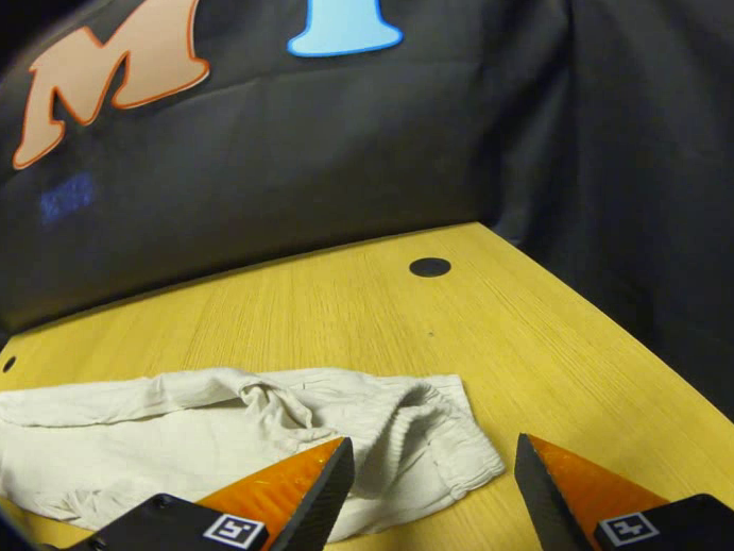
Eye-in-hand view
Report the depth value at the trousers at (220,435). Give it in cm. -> 20 cm
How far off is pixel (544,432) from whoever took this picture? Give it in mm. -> 179 mm
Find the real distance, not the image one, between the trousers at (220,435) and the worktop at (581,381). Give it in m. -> 0.28 m
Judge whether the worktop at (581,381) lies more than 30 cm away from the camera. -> No
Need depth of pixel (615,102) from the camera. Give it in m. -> 0.45 m
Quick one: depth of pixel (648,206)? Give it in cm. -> 44 cm
